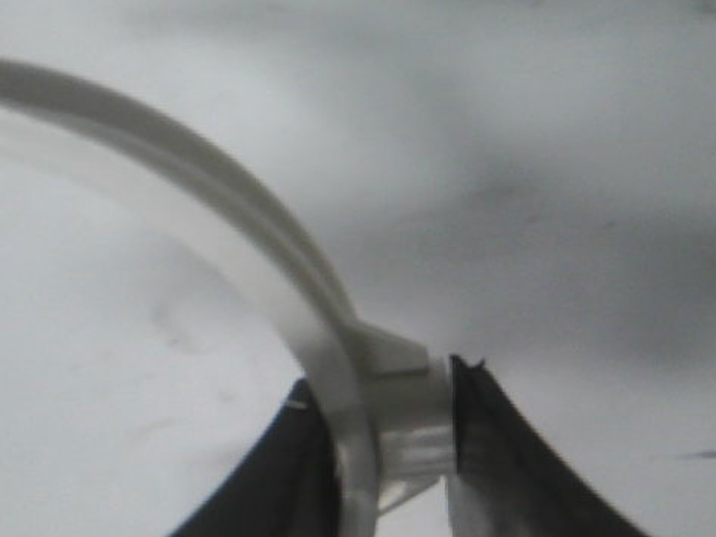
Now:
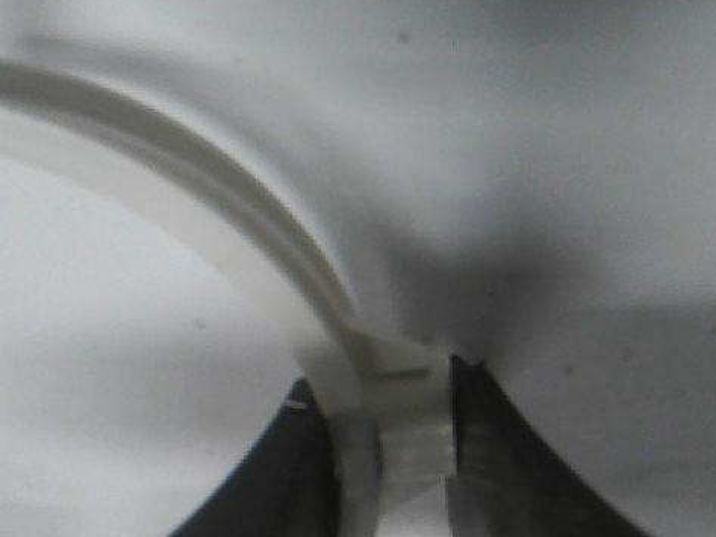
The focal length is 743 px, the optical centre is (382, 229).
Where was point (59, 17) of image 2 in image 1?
out of view
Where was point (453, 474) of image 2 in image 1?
on the gripper
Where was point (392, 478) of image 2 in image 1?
moved
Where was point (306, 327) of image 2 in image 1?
moved
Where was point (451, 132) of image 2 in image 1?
out of view
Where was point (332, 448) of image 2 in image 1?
on the gripper
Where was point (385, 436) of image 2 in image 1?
moved
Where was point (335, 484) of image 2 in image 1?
on the gripper
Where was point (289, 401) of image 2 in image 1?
on the gripper
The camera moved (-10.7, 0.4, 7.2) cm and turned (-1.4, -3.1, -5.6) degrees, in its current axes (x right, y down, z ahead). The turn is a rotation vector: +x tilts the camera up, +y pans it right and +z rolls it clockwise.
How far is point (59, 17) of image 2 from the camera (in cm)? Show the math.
Match in image 1: out of view, so can't triangulate
Estimated depth ≈ 11.8 cm
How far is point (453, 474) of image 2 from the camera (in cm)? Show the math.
Match in image 1: it moves with the camera, so can't triangulate
Estimated depth ≈ 10.7 cm
